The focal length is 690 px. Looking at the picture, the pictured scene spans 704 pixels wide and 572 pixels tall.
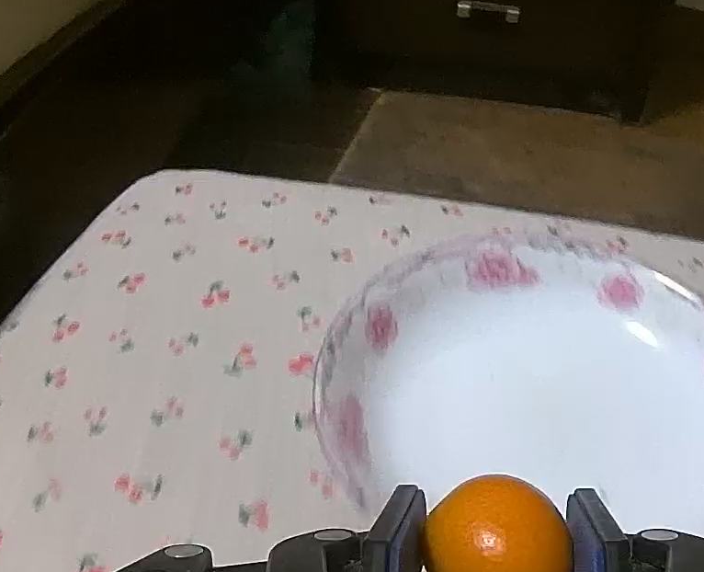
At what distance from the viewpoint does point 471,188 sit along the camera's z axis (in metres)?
0.43

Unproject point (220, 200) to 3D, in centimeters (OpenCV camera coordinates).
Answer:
(-7.8, -5.0, 39.7)

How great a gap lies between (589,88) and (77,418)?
37.87 inches

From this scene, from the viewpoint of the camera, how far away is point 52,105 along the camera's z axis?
1.371ft

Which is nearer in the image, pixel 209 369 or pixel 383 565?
pixel 383 565

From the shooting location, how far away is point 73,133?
448 mm

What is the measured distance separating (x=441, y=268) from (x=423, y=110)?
0.24m

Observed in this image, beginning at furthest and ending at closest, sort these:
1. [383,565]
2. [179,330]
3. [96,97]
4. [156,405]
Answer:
[96,97]
[179,330]
[156,405]
[383,565]

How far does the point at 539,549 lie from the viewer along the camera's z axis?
4.93 inches

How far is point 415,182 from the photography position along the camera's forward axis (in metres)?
0.43

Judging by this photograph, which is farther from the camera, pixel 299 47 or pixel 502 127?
pixel 299 47

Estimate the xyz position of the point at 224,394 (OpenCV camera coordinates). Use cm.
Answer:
(-5.5, 4.4, 28.7)

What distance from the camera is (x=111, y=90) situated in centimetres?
49.8

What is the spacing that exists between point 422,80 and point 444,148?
2.118 ft

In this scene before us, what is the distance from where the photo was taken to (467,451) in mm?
255

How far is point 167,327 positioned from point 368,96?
0.82 m

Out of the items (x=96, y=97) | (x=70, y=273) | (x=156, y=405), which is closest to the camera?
(x=156, y=405)

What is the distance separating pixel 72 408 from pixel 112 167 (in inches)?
11.01

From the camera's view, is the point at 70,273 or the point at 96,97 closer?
the point at 70,273

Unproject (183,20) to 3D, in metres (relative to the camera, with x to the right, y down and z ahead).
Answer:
(-0.170, -0.251, 0.612)

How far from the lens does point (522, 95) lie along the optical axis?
3.456ft

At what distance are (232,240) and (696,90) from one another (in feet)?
3.70

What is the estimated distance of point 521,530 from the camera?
127mm
